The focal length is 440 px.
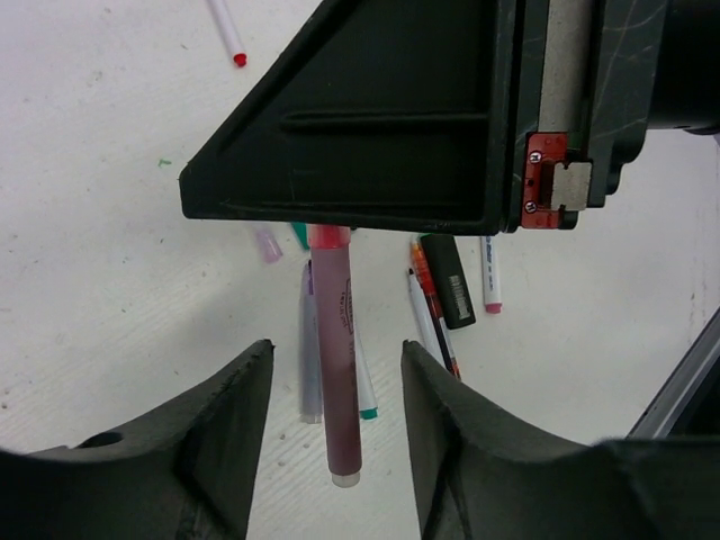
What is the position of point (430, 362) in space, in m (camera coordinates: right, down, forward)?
(0.017, 0.025, 0.121)

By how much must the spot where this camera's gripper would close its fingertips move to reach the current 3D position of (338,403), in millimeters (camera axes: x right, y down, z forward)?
(-1, 15, -16)

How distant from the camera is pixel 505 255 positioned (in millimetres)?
369

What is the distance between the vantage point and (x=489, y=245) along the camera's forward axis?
1.167 feet

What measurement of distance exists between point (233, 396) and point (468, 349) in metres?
0.263

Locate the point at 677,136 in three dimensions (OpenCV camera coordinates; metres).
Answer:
(0.366, -0.161, 0.510)

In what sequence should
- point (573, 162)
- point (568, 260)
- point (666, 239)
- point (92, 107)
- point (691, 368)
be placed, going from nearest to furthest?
point (573, 162)
point (92, 107)
point (568, 260)
point (691, 368)
point (666, 239)

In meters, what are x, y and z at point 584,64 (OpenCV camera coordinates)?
(0.041, -0.039, 0.081)

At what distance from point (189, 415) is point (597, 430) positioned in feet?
1.241

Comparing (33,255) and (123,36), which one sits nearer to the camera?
(33,255)

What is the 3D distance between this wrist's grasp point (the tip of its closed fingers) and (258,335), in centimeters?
14.3

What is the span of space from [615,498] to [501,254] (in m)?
0.347

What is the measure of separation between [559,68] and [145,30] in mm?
308

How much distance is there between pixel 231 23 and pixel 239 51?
23 mm

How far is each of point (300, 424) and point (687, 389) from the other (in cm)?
37.6

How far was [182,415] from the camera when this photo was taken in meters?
0.084

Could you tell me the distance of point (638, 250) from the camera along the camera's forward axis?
0.437 meters

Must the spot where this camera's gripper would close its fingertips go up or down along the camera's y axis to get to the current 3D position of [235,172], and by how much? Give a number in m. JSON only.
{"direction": "up", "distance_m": 0.050}

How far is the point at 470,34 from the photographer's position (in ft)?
0.300

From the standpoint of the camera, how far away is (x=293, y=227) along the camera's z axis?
0.991 feet

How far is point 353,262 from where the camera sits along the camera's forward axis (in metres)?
0.314

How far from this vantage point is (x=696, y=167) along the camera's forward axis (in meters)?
0.511

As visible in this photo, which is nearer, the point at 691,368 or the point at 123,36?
the point at 123,36

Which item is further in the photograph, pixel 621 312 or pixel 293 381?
pixel 621 312

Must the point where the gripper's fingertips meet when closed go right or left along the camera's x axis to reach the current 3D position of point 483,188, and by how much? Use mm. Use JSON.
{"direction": "right", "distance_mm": 32}

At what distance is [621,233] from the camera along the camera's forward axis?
43.3cm

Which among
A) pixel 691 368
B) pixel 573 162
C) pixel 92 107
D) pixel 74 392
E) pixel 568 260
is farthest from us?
pixel 691 368
